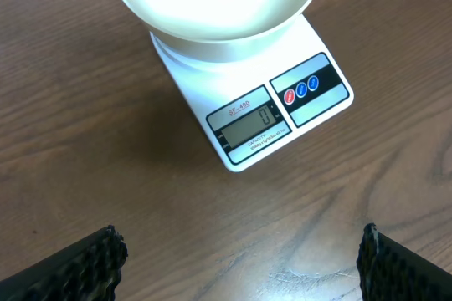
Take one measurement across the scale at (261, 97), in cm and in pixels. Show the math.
True size ≈ 15.0 cm
Opposite edges: (190, 106), (314, 32)
Size in pixels = sqrt((314 - 190)^2 + (106 - 32)^2) = 144 px
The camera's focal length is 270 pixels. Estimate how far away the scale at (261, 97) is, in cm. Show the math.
Depth = focal length * true size / size in pixels = 270 * 15.0 / 144 = 28.1 cm
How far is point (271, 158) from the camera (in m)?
0.28
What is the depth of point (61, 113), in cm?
27.6
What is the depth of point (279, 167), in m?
0.27
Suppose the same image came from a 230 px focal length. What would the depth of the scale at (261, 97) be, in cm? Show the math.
Depth = focal length * true size / size in pixels = 230 * 15.0 / 144 = 24.0 cm
